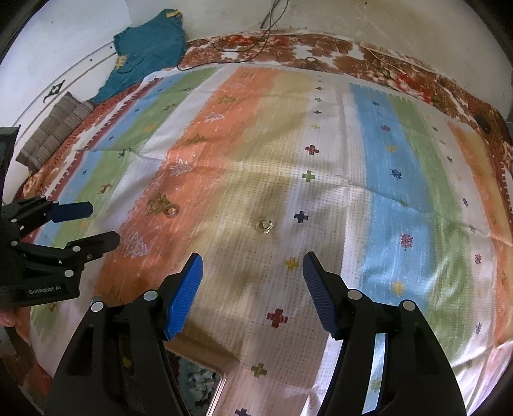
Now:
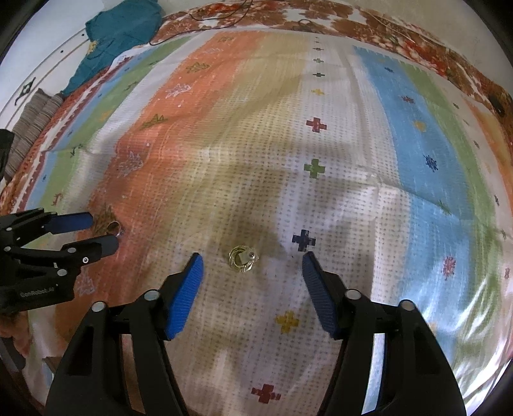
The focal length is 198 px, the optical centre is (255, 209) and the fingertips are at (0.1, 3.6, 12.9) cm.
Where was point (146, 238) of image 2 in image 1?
[197, 215]
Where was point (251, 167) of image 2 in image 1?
[270, 174]
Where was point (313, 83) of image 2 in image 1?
[312, 119]
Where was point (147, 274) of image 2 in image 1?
[197, 238]
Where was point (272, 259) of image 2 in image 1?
[282, 225]
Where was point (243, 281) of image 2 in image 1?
[264, 239]
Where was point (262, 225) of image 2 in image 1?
[276, 207]
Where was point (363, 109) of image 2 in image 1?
[346, 138]
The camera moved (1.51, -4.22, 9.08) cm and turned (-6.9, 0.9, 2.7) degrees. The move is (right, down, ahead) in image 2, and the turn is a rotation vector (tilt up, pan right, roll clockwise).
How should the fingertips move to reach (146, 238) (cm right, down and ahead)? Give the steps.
Match in image 1: (197, 215)
Lens distortion: too large to triangulate
Depth by eye ≈ 14.7 cm
Right of the camera ≈ -9.2 cm
Down from the camera ≈ 2.5 cm
Offset = (right, down, depth) − fingertips = (-9.2, 2.5, 14.7) − (0.1, 3.6, 12.9) = (-9.3, -1.1, 1.8) cm
Would the fingertips close on that exact spot? no
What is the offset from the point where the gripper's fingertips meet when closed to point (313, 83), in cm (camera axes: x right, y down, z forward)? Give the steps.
Match in image 1: (312, 119)
Lens distortion: too large to triangulate
Depth by eye ≈ 20.3 cm
Right of the camera ≈ 7.2 cm
Down from the camera ≈ -15.8 cm
Offset = (right, down, depth) − fingertips = (7.2, -15.8, 20.3) − (0.1, 3.6, 12.9) = (7.1, -19.4, 7.4) cm
Would the fingertips close on that exact spot? no
